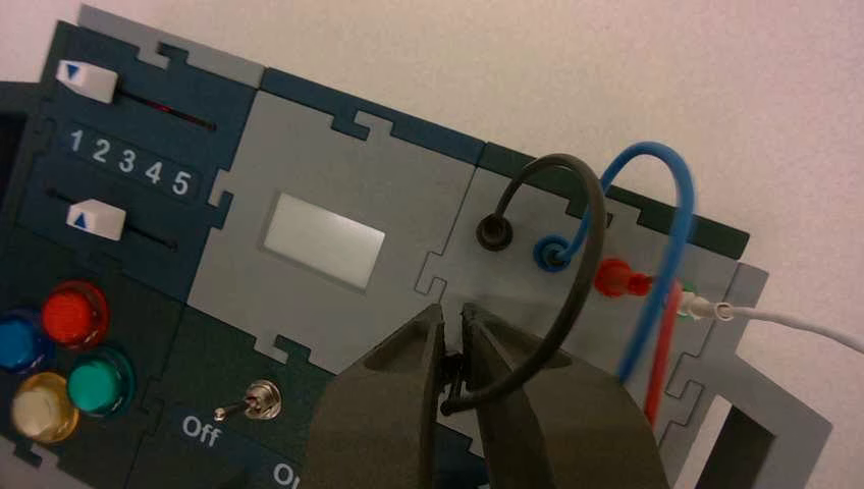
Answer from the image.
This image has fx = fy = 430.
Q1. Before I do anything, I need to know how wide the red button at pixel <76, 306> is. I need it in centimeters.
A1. It measures about 2.7 cm.

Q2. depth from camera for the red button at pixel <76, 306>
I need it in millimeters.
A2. Somewhere near 191 mm.

